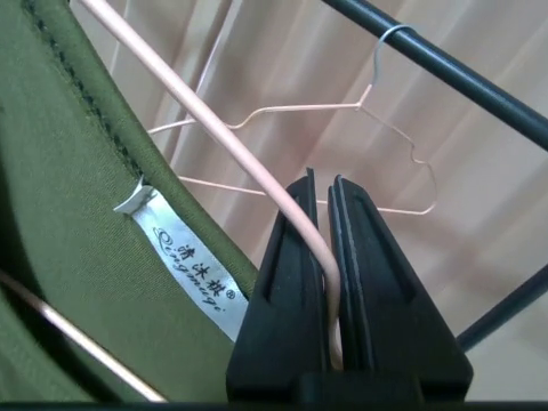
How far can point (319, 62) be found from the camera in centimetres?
66.6

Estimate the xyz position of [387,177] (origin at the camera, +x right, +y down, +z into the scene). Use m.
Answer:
(0.213, -0.052, 0.677)

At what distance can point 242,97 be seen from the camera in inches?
30.24

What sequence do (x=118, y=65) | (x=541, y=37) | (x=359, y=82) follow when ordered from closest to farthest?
(x=541, y=37) → (x=359, y=82) → (x=118, y=65)

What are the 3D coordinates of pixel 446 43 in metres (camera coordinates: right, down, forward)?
(0.269, -0.251, 0.553)

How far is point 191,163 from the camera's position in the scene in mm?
889

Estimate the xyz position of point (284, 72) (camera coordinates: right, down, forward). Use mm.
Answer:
(22, -254, 705)

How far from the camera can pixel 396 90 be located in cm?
61.2

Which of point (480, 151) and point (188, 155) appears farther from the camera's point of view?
point (188, 155)

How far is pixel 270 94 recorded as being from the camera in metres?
0.74

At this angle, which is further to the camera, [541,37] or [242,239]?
[242,239]

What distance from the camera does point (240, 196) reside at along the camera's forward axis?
86.9 cm

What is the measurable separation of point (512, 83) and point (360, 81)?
0.778 ft

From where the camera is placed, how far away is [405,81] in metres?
0.60

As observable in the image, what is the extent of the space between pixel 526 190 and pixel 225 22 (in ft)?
2.02

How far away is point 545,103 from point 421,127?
17.8cm

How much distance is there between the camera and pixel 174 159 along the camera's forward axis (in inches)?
35.56

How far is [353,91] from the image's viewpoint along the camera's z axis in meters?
0.65

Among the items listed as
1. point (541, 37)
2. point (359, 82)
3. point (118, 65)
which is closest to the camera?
point (541, 37)

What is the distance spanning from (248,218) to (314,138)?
0.884 ft

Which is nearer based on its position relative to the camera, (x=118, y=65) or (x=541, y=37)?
(x=541, y=37)

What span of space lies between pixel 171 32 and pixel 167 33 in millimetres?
12

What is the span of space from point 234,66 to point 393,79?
31.8 cm
